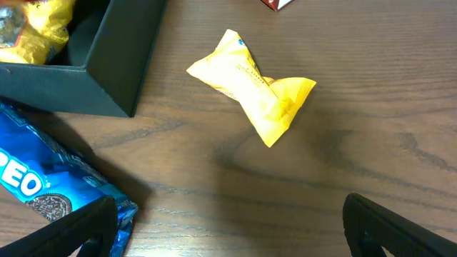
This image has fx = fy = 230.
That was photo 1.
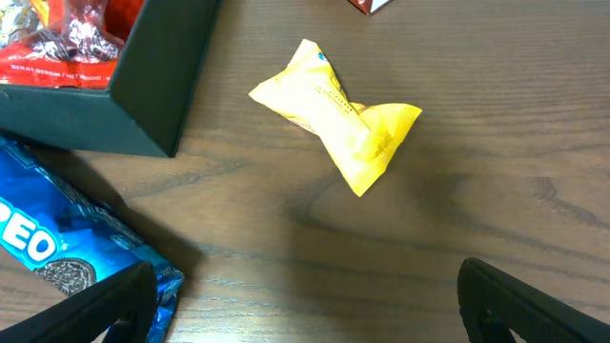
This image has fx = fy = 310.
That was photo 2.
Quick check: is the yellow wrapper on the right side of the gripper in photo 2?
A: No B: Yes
B
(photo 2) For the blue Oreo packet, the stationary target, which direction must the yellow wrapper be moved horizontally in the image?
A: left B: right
A
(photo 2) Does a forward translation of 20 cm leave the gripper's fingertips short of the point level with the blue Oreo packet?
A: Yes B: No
B
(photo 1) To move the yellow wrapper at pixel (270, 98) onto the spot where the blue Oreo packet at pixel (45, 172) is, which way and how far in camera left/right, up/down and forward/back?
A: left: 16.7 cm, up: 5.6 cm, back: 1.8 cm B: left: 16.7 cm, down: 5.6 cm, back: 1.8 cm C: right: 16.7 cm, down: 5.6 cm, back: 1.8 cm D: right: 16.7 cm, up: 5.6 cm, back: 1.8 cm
B
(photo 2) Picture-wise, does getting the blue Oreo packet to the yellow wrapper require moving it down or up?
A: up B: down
A
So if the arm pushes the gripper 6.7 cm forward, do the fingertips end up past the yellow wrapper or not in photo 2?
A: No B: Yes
A
